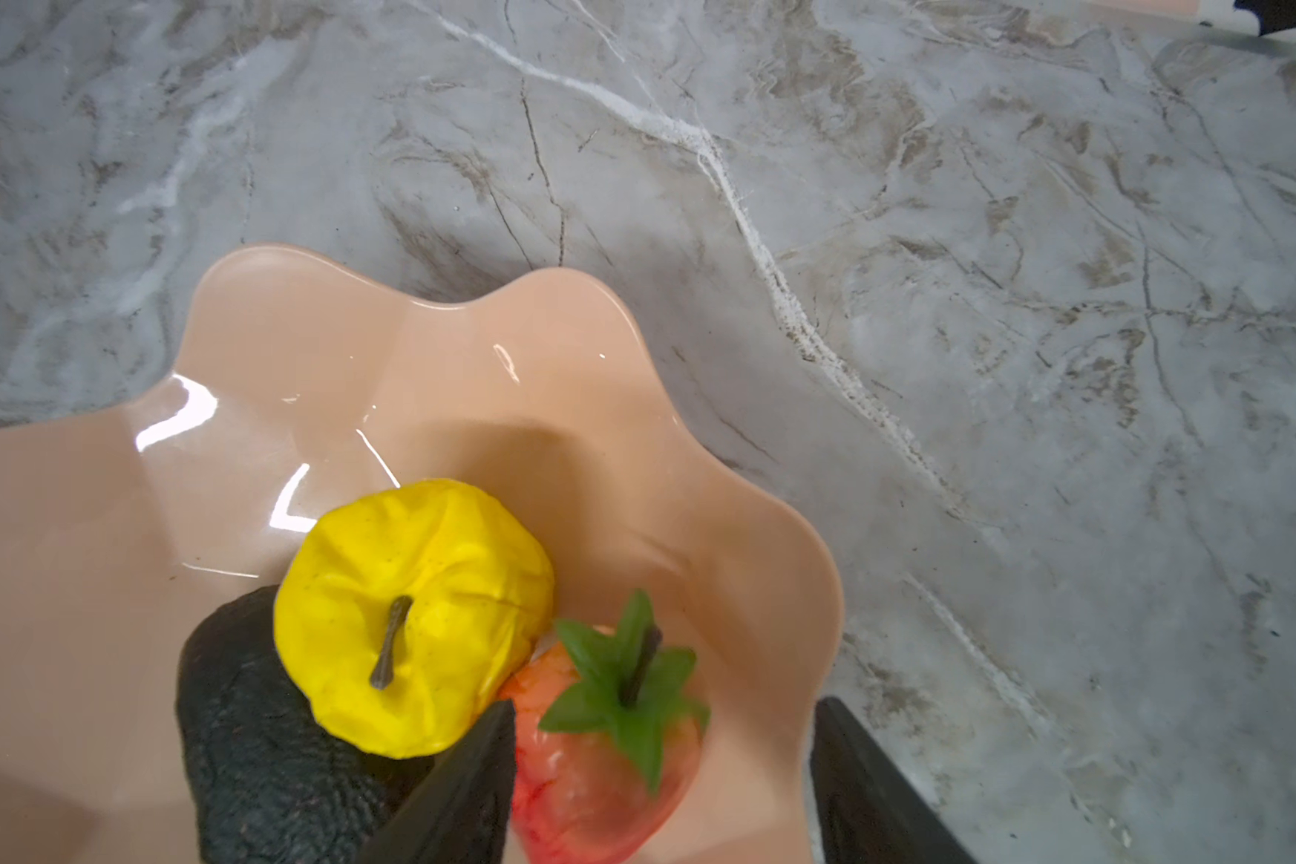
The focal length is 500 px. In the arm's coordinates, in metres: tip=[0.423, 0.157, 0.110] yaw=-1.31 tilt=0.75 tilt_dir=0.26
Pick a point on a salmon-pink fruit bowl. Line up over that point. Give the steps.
Salmon-pink fruit bowl: pixel (272, 309)
Spot straight below the gripper: (662, 660)
Error right in the picture ≈ -0.109 m
Error up in the picture ≈ 0.094 m
Picture right, in the arm's axes = (cos(yaw), sin(yaw)) = (cos(-1.31), sin(-1.31)) = (0.258, -0.966)
Picture up, in the arm's axes = (-sin(yaw), cos(yaw)) = (0.966, 0.258)
Move = error right × picture right + error up × picture up = -0.109 × (0.258, -0.966) + 0.094 × (0.966, 0.258) = (0.063, 0.130) m
New position = tip + move = (0.423, 0.157) + (0.063, 0.130) = (0.486, 0.287) m
Distance to move = √(0.063² + 0.130²) = 0.144 m
Lined up to begin with (within 0.02 m)? 0.144 ≥ 0.02, so no
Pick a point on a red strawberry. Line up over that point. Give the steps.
Red strawberry: pixel (595, 770)
Spot straight below the gripper: (662, 660)
Error right in the picture ≈ -0.016 m
Error up in the picture ≈ -0.016 m
Picture right, in the arm's axes = (cos(yaw), sin(yaw)) = (cos(-1.31), sin(-1.31)) = (0.258, -0.966)
Picture up, in the arm's axes = (-sin(yaw), cos(yaw)) = (0.966, 0.258)
Move = error right × picture right + error up × picture up = -0.016 × (0.258, -0.966) + (-0.016) × (0.966, 0.258) = (-0.020, 0.011) m
New position = tip + move = (0.423, 0.157) + (-0.020, 0.011) = (0.403, 0.168) m
Distance to move = √((-0.020)² + 0.011²) = 0.023 m
Lined up to begin with (within 0.02 m)? 0.023 ≥ 0.02, so no
